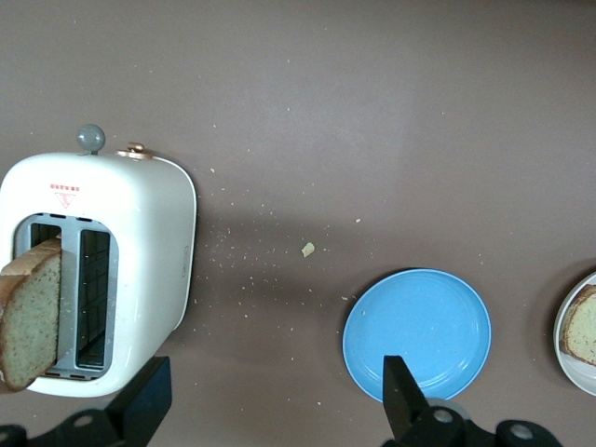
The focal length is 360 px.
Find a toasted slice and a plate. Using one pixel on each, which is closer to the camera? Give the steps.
Toasted slice: pixel (30, 279), depth ≈ 27.4 cm
Plate: pixel (421, 316), depth ≈ 49.1 cm
Compare the depths: 27.4 < 49.1
Closer to the camera: toasted slice
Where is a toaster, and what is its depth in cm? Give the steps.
Position in the image: (121, 209)
Opposite edges: (98, 128), (98, 396)
Span in pixels = 396 - 128 = 268 px
Physical span ≈ 24.2 cm
Distance from the camera = focal length · physical span / span in pixels = 360 · 24.2 / 268 = 32.5 cm
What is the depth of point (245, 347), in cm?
49.8
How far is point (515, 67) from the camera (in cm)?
44.4
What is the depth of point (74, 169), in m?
0.296
